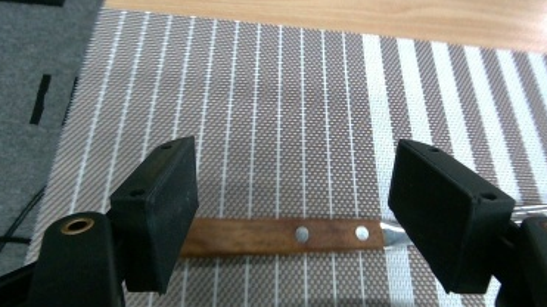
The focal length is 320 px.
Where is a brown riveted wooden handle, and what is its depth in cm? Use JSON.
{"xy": [227, 236], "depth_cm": 12.9}
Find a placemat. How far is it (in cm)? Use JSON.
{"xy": [298, 102], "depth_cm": 17.2}
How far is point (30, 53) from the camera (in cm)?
83.8
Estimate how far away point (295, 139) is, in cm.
16.3
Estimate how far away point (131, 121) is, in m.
0.157
